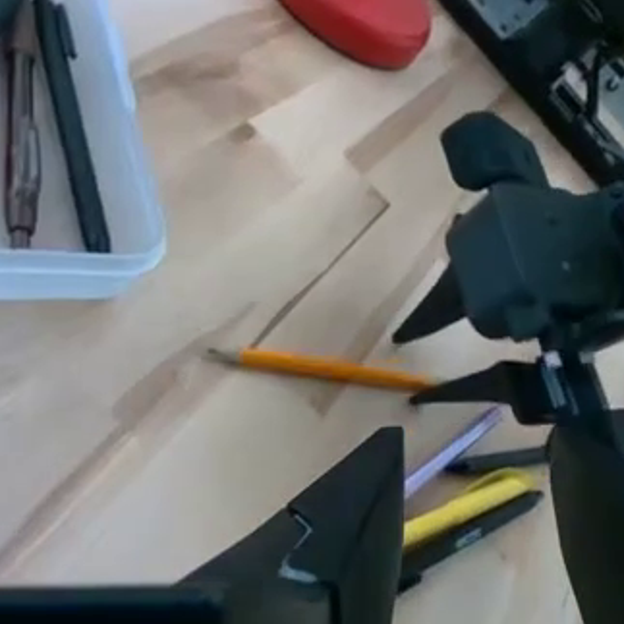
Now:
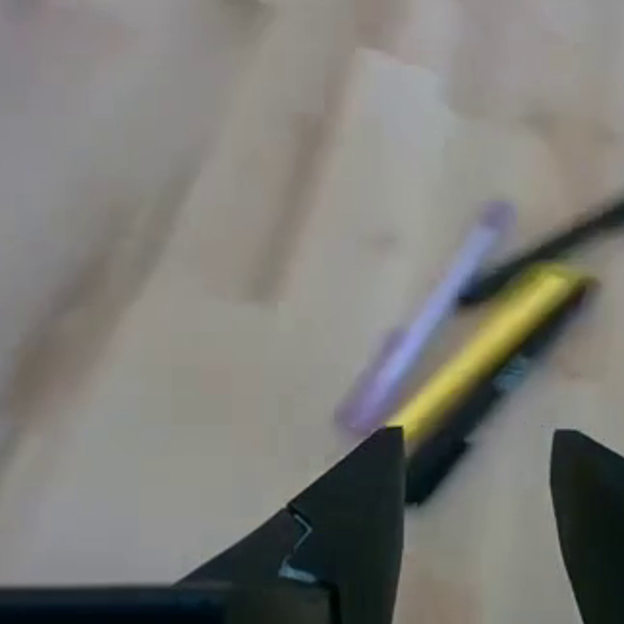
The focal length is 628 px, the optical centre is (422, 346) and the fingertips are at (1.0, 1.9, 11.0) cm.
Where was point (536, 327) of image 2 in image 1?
[492, 507]
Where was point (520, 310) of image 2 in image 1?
[486, 492]
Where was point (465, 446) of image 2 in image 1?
[419, 577]
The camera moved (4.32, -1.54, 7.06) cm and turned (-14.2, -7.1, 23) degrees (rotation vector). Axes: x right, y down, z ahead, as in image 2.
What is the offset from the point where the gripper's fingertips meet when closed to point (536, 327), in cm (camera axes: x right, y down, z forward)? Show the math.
Match in image 1: (492, 507)
Lens distortion: small
With the camera's turn undone = (492, 507) rotated by (14.2, 7.1, -23) degrees = (595, 299)
Parallax in x = 595 − 536 = 59 px
Pixels from centre = 595 − 422 = 173 px
Depth = (focal length × move right − pixels from centre × move ahead) / parallax = (628 × 4.32 − 173 × 7.06) / 59 = (2712.96 − 1221.38) / 59 = 1491.58 / 59 = 25.3 cm
Right of the camera = (x − centre x) × depth / focal length = (536 − 422) × 25.3 / 628 = 4.6 cm
Down from the camera = (y − centre y) × depth / focal length = (327 − 346) × 25.3 / 628 = -0.8 cm
Offset = (right, down, depth) − fingertips = (4.6, -0.8, 25.3) − (1.0, 1.9, 11.0) = (3.6, -2.7, 14.3) cm
Between the fingers? no
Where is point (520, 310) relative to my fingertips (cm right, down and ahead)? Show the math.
Match in image 1: (486, 492)
Lens distortion: small
With the camera's turn undone = (486, 492) rotated by (14.2, 7.1, -23) degrees = (584, 287)
Parallax in x = 584 − 520 = 64 px
Pixels from centre = 584 − 422 = 162 px
Depth = (focal length × move right − pixels from centre × move ahead) / parallax = (628 × 4.32 − 162 × 7.06) / 64 = (2712.96 − 1143.72) / 64 = 1569.24 / 64 = 24.5 cm
Right of the camera = (x − centre x) × depth / focal length = (520 − 422) × 24.5 / 628 = 3.8 cm
Down from the camera = (y − centre y) × depth / focal length = (310 − 346) × 24.5 / 628 = -1.4 cm
Offset = (right, down, depth) − fingertips = (3.8, -1.4, 24.5) − (1.0, 1.9, 11.0) = (2.8, -3.3, 13.5) cm
Between the fingers? no
